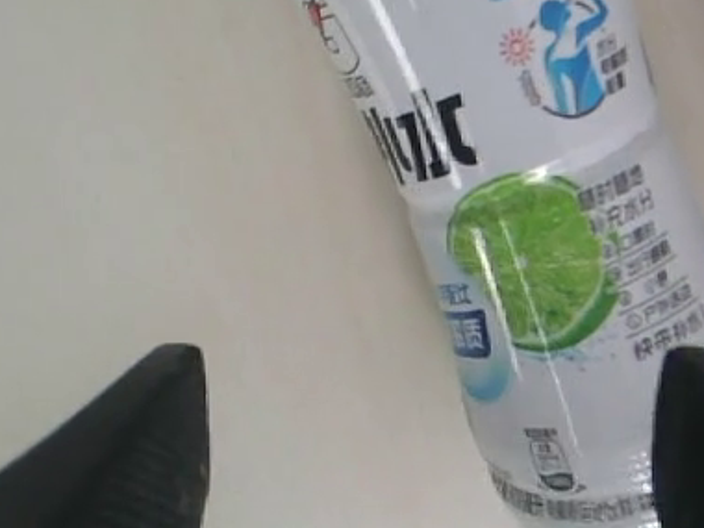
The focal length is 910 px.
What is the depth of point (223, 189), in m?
0.226
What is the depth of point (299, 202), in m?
0.229
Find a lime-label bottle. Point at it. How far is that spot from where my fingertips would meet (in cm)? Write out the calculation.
Where the fingertips would meet: at (439, 415), depth ≈ 12.0 cm
Lime-label bottle: at (525, 213), depth ≈ 17.5 cm
Forward = object depth - fingertip depth = 17.5 - 12.0 = 5.5 cm
Right of the fingertips ≈ 1.7 cm
Down from the fingertips ≈ -2.3 cm
Distance = sqrt(forward^2 + right^2 + down^2) = sqrt(5.5^2 + 1.7^2 + (-2.3)^2) = 6.2 cm
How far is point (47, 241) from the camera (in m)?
0.220
